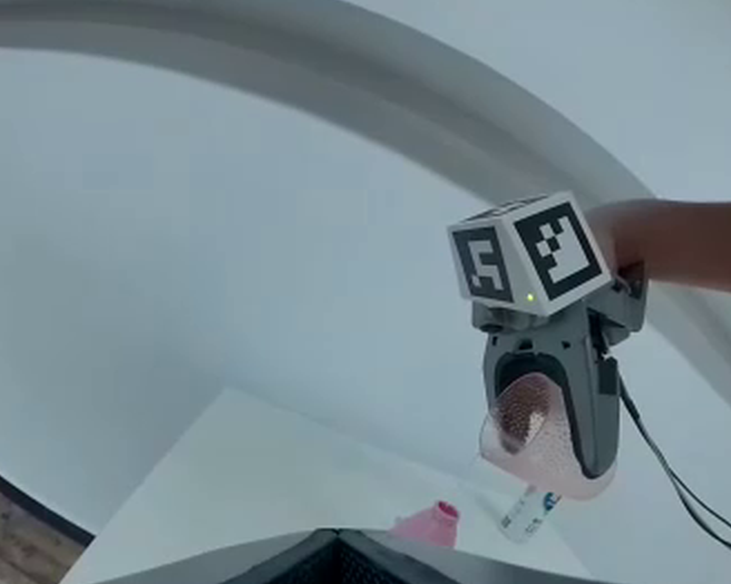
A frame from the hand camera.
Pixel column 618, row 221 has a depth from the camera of 10 in.
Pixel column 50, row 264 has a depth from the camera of 25 in.
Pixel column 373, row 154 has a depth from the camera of 27 in.
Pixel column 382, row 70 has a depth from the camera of 27 in.
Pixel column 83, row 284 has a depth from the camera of 25 in.
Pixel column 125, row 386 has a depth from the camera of 26 in.
